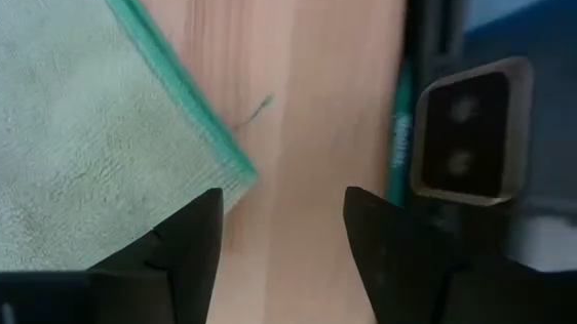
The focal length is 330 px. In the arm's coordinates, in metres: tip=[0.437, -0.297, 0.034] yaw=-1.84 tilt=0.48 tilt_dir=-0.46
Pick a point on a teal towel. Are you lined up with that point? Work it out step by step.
Teal towel: at (76, 140)
Going straight down, the gripper lands at: (268, 202)
Gap right in the picture ≈ -0.080 m
Gap up in the picture ≈ 0.026 m
Picture right, in the arm's axes = (cos(yaw), sin(yaw)) = (cos(-1.84), sin(-1.84)) = (-0.266, -0.964)
Picture up, in the arm's axes = (-sin(yaw), cos(yaw)) = (0.964, -0.266)
Move = gap right × picture right + gap up × picture up = -0.080 × (-0.266, -0.964) + 0.026 × (0.964, -0.266) = (0.046, 0.070) m
Target = tip + move = (0.437, -0.297) + (0.046, 0.070) = (0.483, -0.227) m
Length of the move = √(0.046² + 0.070²) = 0.084 m
Lined up (within 0.02 m)? 0.084 ≥ 0.02, so no
